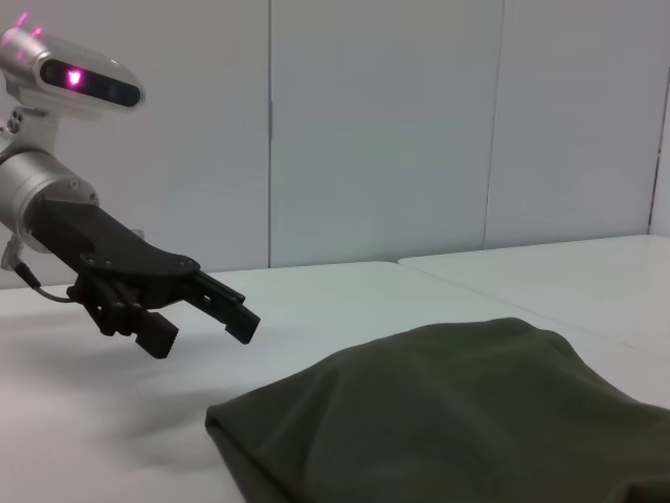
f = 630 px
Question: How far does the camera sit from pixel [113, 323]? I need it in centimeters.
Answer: 40.5 cm

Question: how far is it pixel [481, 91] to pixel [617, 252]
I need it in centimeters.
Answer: 35.4 cm

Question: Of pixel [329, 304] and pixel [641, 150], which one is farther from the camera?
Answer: pixel [641, 150]

